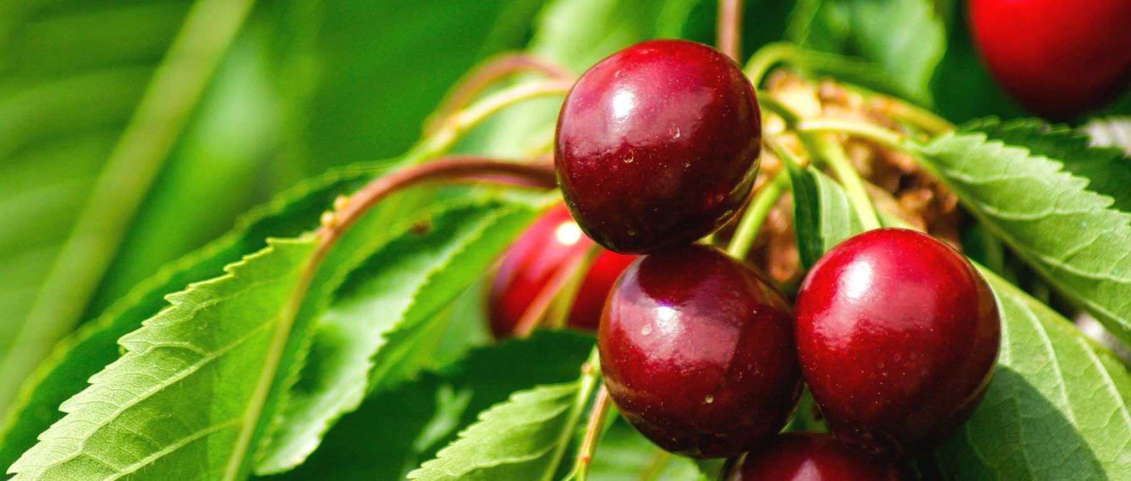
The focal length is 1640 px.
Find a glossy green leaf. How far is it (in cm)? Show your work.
Pixel: (389, 318)
Edges: (256, 469), (496, 200)
Size in pixels = sqrt((496 - 256)^2 + (469 - 200)^2) = 361 px
Actual size ≈ 4.8 cm
Distance from the camera = focal length * actual size / size in pixels = 1640 * 4.8 / 361 = 21.8 cm
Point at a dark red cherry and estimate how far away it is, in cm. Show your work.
Pixel: (896, 339)
Edges: (889, 229), (903, 453)
Size in pixels = sqrt((903 - 889)^2 + (453 - 229)^2) = 224 px
Actual size ≈ 2.3 cm
Distance from the camera = focal length * actual size / size in pixels = 1640 * 2.3 / 224 = 16.8 cm
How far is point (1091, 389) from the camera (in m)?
0.188
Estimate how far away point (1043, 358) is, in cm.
19.0
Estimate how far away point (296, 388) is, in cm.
21.3
